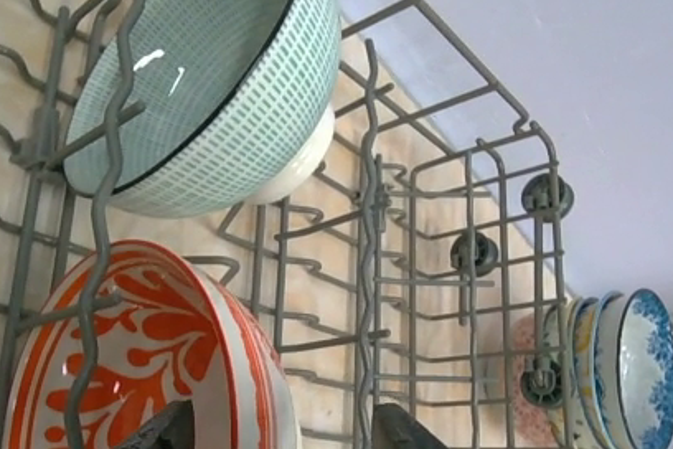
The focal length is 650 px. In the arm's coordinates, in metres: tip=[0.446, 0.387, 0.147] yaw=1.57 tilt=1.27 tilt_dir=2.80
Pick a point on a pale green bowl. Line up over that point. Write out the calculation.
Pale green bowl: at (235, 42)
Where the gripper would land: (266, 408)
Gap right in the picture: about 0.032 m (measured parallel to the ground, though from here the point appears left of the landing spot)
Gap up in the picture: about 0.144 m
Picture right, in the arm's axes = (cos(yaw), sin(yaw)) = (cos(1.57), sin(1.57)) = (0.001, 1.000)
Picture up, in the arm's axes = (-sin(yaw), cos(yaw)) = (-1.000, 0.001)
Move = gap right * picture right + gap up * picture up = 0.032 * (0.001, 1.000) + 0.144 * (-1.000, 0.001) = (-0.144, 0.032) m
New position = tip + move = (0.446, 0.387) + (-0.144, 0.032) = (0.302, 0.419) m
Length of the move = sqrt((-0.144)^2 + 0.032^2) = 0.148 m
Lined up before the move (within 0.02 m)? 0.148 >= 0.02, so no
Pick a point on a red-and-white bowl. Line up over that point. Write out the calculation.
Red-and-white bowl: at (178, 339)
Where the gripper would land: (266, 408)
Gap right in the picture: about 0.022 m (measured parallel to the ground, though from here the point appears left of the landing spot)
Gap up in the picture: about 0.029 m
Picture right, in the arm's axes = (cos(yaw), sin(yaw)) = (cos(1.57), sin(1.57)) = (0.001, 1.000)
Picture up, in the arm's axes = (-sin(yaw), cos(yaw)) = (-1.000, 0.001)
Move = gap right * picture right + gap up * picture up = 0.022 * (0.001, 1.000) + 0.029 * (-1.000, 0.001) = (-0.029, 0.022) m
New position = tip + move = (0.446, 0.387) + (-0.029, 0.022) = (0.417, 0.409) m
Length of the move = sqrt((-0.029)^2 + 0.022^2) = 0.036 m
Lined up before the move (within 0.02 m)? 0.036 >= 0.02, so no
